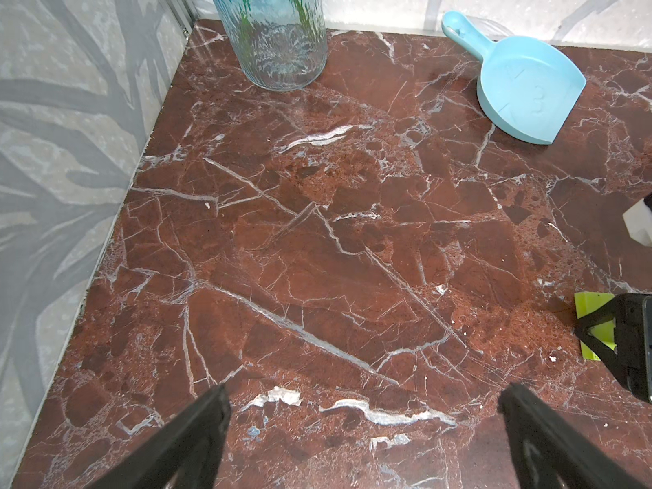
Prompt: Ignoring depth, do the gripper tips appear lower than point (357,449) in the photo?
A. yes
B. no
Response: B

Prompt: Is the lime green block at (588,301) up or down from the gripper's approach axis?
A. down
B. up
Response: A

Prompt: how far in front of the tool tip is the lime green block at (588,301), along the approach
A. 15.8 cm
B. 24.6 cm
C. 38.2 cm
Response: A

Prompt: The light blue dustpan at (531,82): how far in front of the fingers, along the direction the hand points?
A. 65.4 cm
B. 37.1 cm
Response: B

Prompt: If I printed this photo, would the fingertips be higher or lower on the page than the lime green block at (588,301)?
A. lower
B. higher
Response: A

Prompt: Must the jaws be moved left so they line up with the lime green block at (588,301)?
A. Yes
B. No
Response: B

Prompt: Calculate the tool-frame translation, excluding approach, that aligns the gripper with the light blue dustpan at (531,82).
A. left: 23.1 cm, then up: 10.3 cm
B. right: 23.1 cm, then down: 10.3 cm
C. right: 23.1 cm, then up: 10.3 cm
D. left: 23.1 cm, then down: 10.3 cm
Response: C

